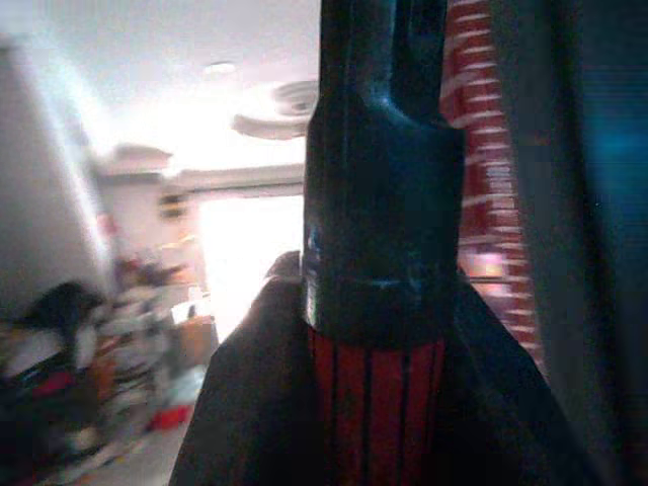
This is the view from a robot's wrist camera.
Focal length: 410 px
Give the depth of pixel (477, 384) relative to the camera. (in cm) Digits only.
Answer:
5.6
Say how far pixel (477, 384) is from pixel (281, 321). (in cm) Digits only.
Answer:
3.0
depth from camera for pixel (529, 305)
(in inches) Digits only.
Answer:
19.9
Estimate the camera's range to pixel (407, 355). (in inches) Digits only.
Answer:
2.2
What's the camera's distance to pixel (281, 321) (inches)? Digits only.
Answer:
2.5
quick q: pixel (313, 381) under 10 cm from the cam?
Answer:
Yes.
